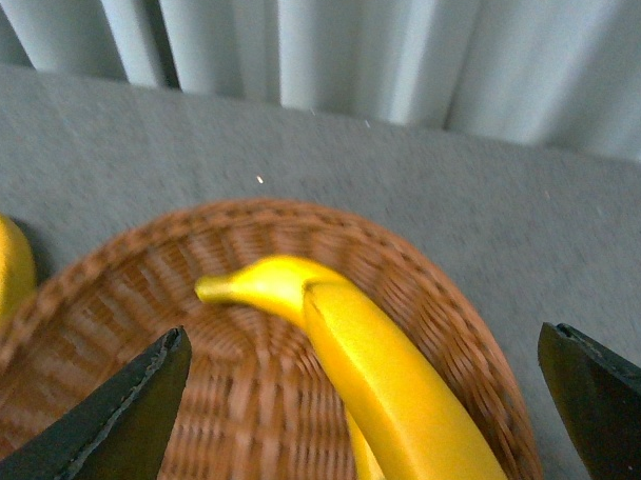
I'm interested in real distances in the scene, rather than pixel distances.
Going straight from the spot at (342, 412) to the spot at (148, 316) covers 13 cm.
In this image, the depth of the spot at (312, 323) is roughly 21 cm.
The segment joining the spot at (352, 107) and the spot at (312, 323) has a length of 31 cm.
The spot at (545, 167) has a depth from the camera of 39 cm.
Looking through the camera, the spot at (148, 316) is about 25 cm away.
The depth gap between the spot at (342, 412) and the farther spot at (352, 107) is 23 cm.
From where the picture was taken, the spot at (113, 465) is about 7 cm away.
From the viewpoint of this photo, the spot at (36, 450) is 6 cm away.
